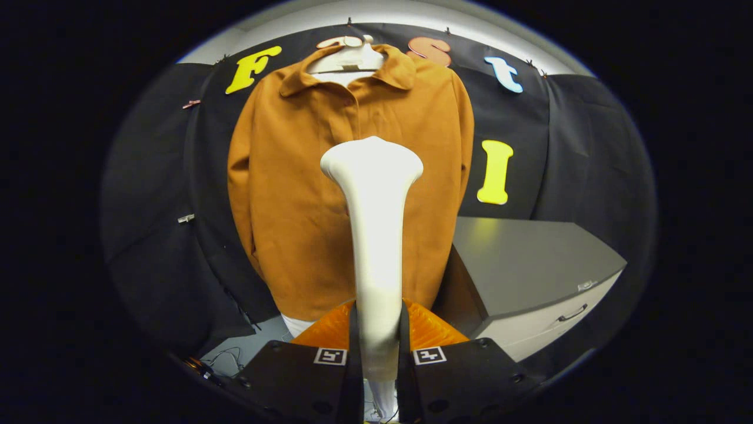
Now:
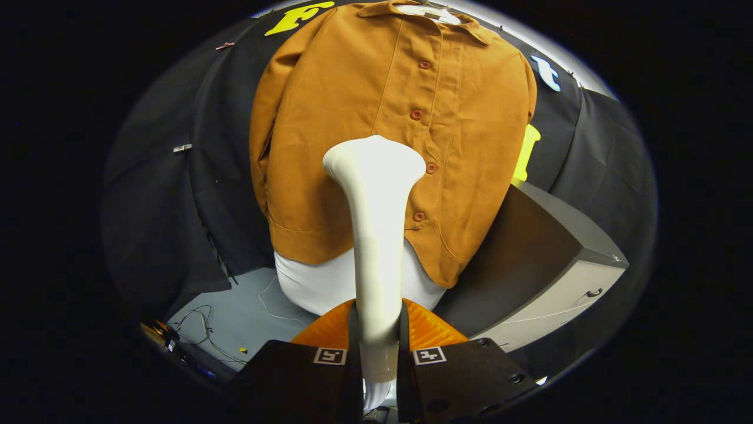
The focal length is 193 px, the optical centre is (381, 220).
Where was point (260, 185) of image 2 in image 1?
[258, 268]
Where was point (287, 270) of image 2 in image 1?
[294, 326]
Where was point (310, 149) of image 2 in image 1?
[283, 247]
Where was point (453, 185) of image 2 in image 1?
hidden
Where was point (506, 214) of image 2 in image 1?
[451, 272]
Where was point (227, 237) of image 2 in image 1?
[244, 291]
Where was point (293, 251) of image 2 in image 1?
[294, 313]
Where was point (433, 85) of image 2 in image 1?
hidden
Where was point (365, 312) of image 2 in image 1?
on the gripper
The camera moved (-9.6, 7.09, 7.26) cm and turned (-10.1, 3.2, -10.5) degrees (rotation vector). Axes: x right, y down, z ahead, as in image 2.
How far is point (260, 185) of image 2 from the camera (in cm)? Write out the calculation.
Match in image 1: (258, 268)
Lens distortion: too large to triangulate
Depth ≈ 26.1 cm
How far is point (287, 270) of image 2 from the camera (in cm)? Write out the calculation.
Match in image 1: (294, 326)
Lens distortion: too large to triangulate
Depth ≈ 30.5 cm
